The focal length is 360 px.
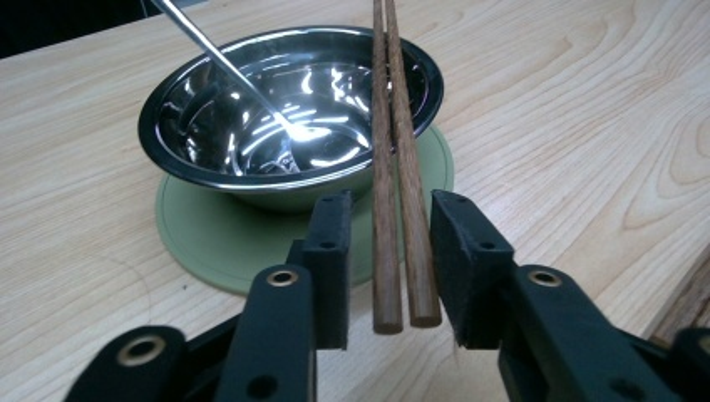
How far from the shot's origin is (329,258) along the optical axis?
0.246ft

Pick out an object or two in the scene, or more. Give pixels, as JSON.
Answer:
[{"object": "steel bowl", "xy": [252, 181]}, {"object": "round green mat", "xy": [210, 243]}, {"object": "metal spoon", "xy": [220, 59]}]
